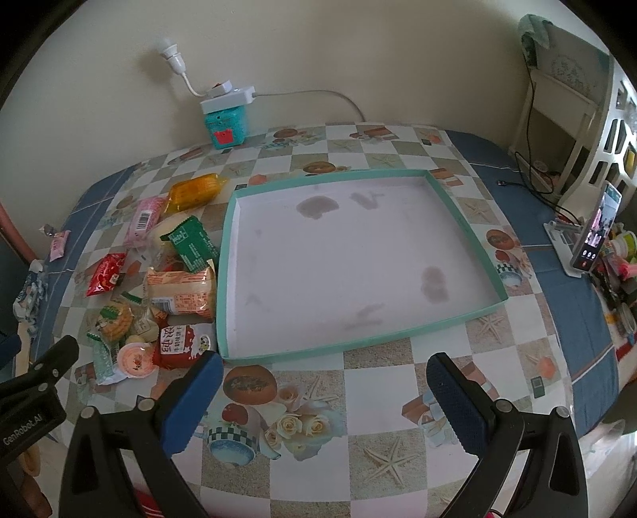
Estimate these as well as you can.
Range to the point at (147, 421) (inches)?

Roughly 2.1 inches.

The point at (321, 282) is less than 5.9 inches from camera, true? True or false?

false

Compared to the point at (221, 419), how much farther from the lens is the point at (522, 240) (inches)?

3.9 inches, approximately.

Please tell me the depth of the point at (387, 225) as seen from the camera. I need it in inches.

About 11.7 inches.

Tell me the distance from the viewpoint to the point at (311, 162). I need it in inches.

I'd estimate 15.3 inches.

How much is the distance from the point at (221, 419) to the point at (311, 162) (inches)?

15.6 inches

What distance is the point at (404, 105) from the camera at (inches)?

Roughly 17.4 inches from the viewpoint.

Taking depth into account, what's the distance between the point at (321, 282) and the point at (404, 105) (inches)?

19.4 inches

